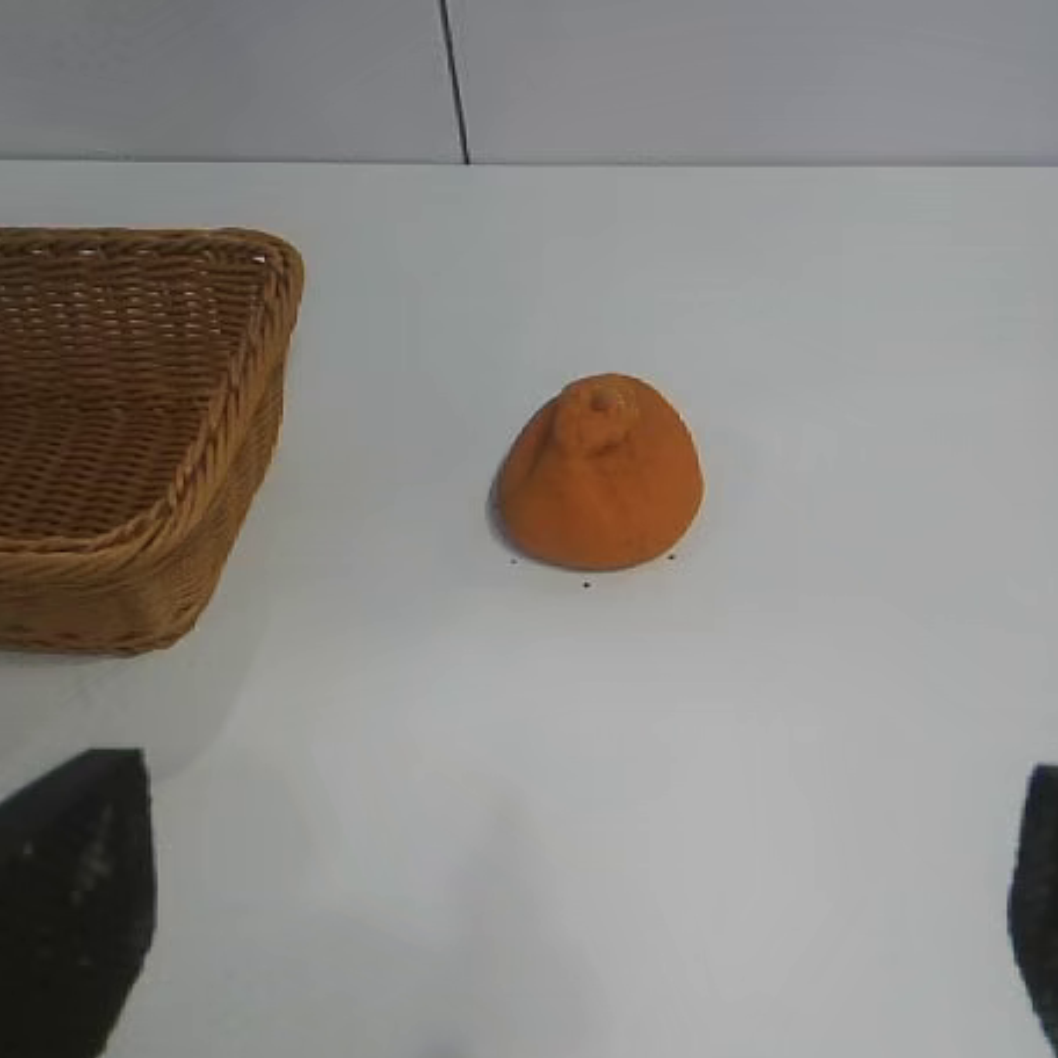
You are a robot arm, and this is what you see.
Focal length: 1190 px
### If a curtain were drawn across the photo starting from the left edge, would the basket near 212,444 be hidden before the centre is?
yes

### If this photo were flipped horizontally, which side would the basket near 212,444 be on, right or left?
right

